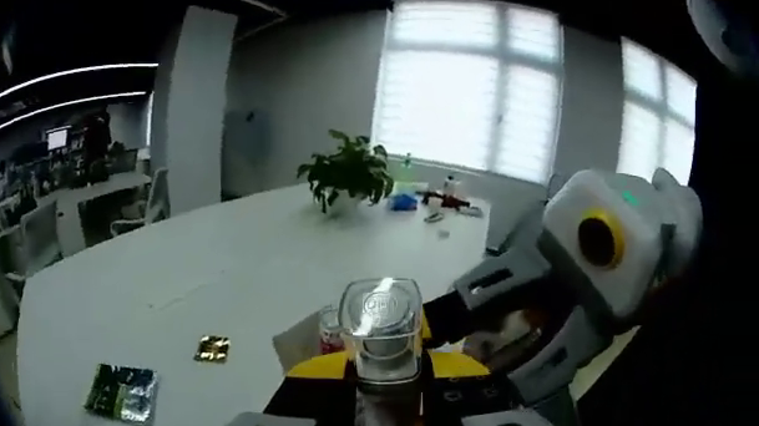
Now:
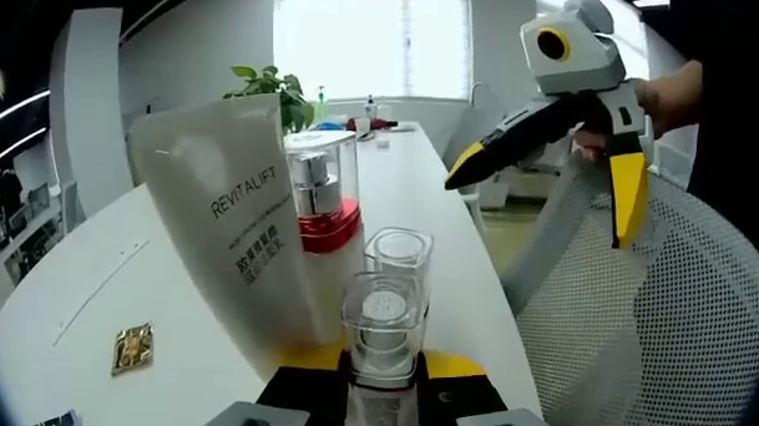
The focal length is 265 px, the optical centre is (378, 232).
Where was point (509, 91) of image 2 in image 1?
hidden
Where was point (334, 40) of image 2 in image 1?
[431, 102]
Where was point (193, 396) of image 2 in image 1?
[247, 388]
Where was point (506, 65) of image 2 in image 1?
[586, 155]
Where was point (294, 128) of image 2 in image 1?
[373, 194]
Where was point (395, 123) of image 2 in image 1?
[467, 203]
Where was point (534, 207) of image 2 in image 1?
hidden
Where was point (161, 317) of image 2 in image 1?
[237, 336]
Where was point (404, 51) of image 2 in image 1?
[492, 126]
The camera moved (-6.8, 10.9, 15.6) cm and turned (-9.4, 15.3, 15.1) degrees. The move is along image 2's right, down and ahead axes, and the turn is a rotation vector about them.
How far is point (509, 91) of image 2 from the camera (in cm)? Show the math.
In image 1: hidden, so can't triangulate
Estimated depth ≈ 191.2 cm
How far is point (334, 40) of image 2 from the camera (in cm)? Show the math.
In image 1: (431, 102)
Lens distortion: too large to triangulate
Estimated depth ≈ 186.1 cm
